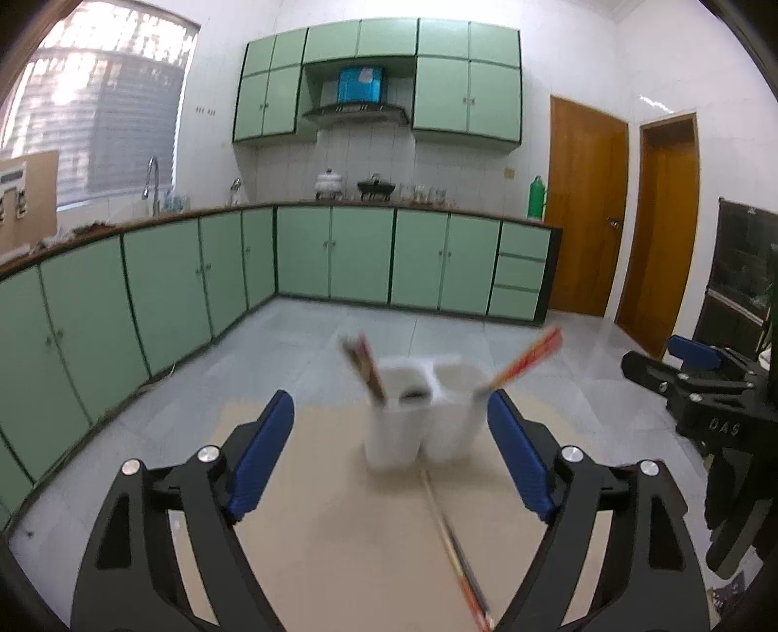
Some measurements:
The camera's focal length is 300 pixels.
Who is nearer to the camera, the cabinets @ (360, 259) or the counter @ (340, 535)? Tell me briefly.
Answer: It looks like the counter is nearer.
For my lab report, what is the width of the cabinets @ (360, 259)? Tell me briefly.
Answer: 444 mm or so.
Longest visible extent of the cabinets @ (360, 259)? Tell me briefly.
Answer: I make the cabinets @ (360, 259) about 699 mm.
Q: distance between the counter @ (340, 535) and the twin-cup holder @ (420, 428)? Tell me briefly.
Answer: Estimated: 150 mm.
